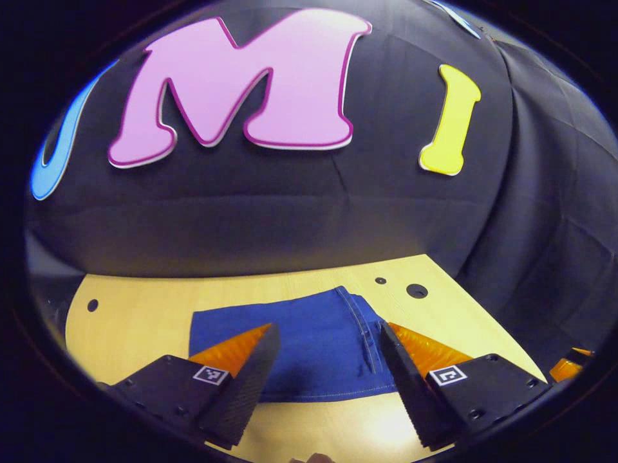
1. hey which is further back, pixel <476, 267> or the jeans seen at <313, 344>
I think pixel <476, 267>.
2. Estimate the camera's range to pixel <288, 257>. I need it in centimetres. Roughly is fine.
Close to 42 cm.
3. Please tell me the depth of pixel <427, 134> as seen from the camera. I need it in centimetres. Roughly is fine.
27 cm or so.
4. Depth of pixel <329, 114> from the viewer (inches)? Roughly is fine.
9 in, roughly.
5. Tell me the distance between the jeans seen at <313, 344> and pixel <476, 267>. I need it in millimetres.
Close to 619 mm.
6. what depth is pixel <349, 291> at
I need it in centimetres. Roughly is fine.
Depth: 42 cm.
